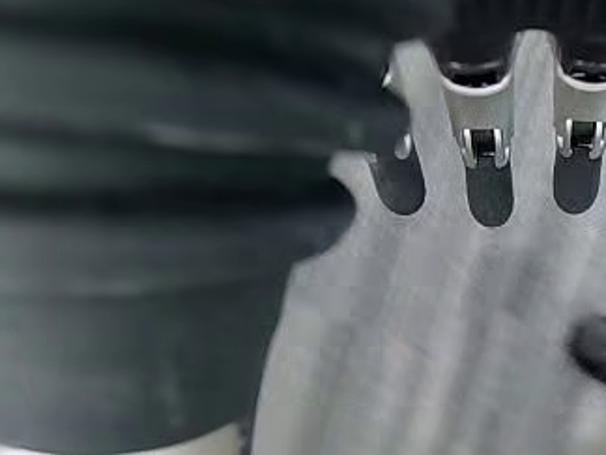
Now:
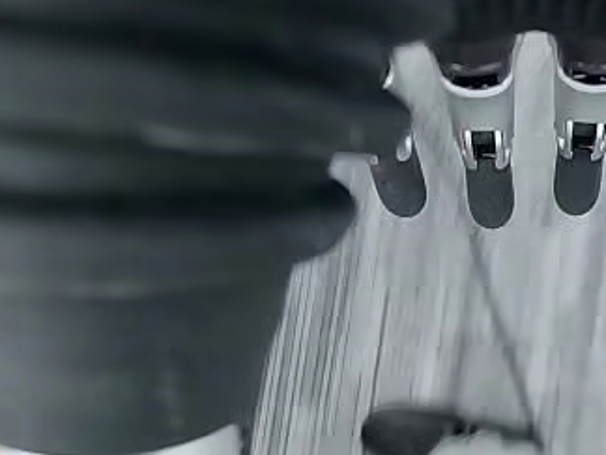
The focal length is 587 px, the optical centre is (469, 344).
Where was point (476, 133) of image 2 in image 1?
on the gripper
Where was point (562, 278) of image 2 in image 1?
out of view
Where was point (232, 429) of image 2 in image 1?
on the gripper
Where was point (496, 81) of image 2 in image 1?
on the gripper
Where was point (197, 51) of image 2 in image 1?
on the gripper
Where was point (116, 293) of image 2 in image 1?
on the gripper
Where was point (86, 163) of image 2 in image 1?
on the gripper
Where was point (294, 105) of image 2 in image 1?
on the gripper
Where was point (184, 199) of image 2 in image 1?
on the gripper
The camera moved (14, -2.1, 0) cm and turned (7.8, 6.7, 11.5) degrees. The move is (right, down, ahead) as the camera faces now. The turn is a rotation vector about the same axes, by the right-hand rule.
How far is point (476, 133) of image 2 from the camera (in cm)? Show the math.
Match in image 1: it moves with the camera, so can't triangulate
Depth by eye ≈ 16.0 cm
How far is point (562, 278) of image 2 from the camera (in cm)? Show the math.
Match in image 1: out of view, so can't triangulate
Depth by eye ≈ 61.5 cm
